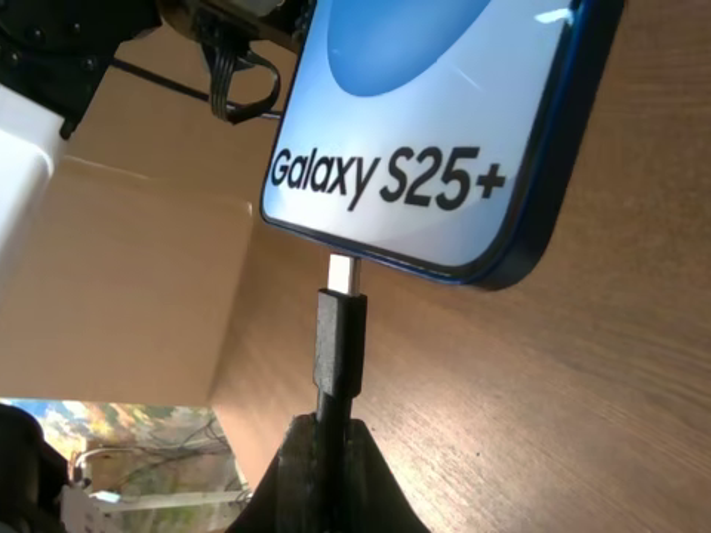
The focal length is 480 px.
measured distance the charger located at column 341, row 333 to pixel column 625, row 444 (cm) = 27.7
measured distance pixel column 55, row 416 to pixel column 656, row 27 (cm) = 251.6
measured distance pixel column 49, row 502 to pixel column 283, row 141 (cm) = 29.9
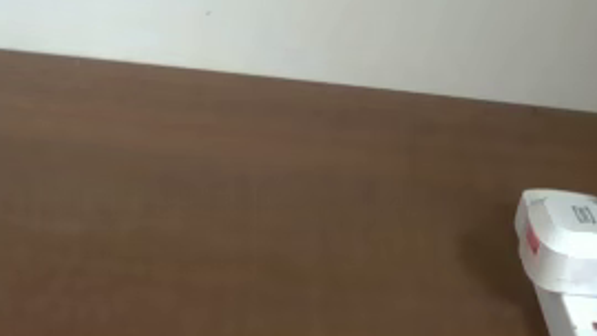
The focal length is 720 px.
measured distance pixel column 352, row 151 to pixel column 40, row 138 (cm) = 22.1
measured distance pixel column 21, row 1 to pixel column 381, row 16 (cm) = 30.7
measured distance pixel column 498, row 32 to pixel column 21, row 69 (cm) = 40.0
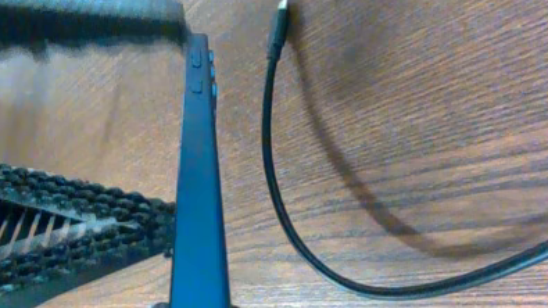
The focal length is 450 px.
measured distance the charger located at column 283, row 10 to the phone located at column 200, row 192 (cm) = 15.6
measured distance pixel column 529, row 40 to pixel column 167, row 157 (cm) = 21.7
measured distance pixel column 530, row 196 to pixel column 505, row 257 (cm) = 2.2
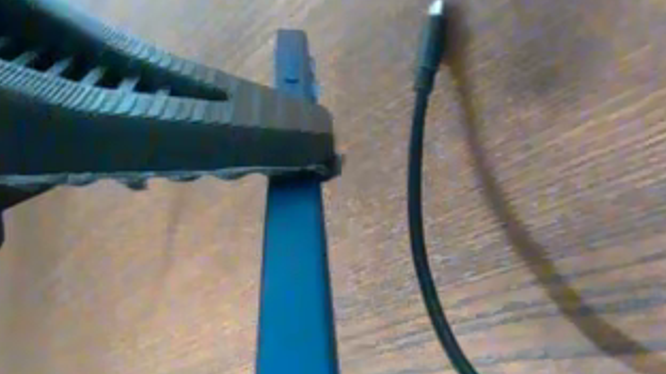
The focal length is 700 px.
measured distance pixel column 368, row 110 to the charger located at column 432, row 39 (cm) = 4.2
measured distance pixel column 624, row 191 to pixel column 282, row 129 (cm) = 12.3
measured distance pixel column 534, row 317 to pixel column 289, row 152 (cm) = 13.3
